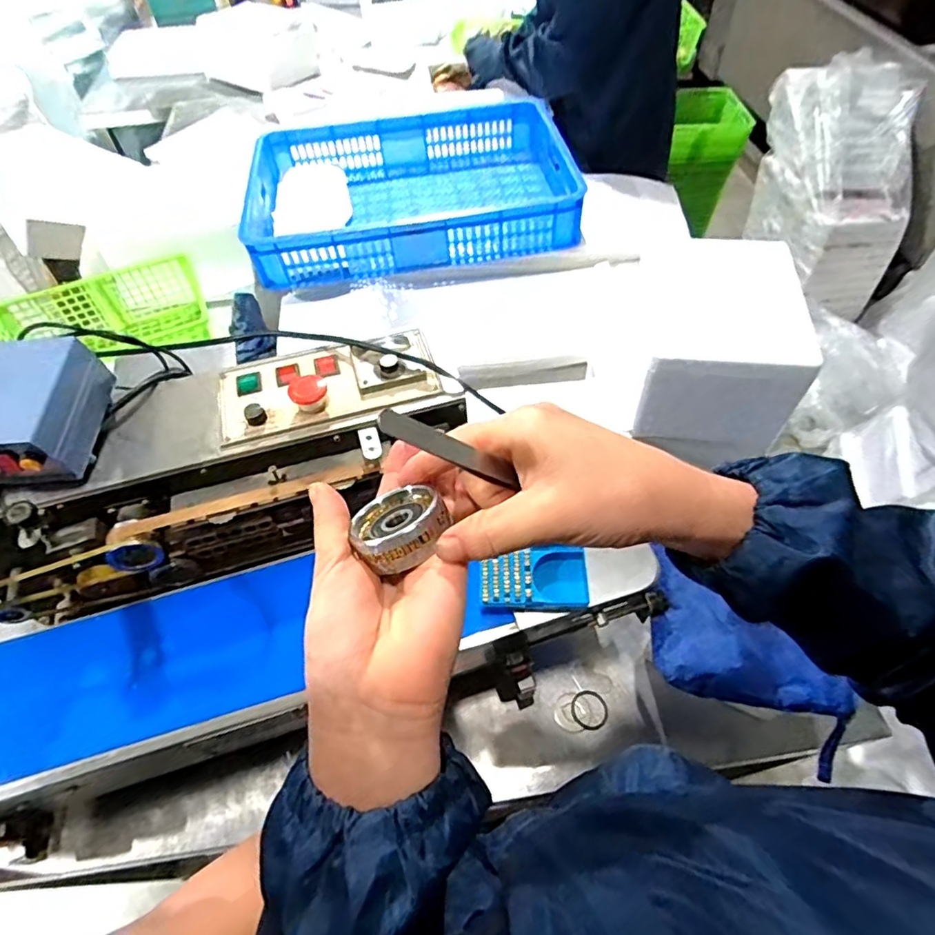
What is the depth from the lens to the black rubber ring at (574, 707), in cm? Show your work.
Edge pixels: (589, 689), (589, 731)
True size across the view ≈ 4.7 cm
Apparent size = 731 − 689 = 42 px
Focal length ≈ 550 px
Distance = focal length × true size / apparent size = 550 × 4.7 / 42 = 61.5 cm
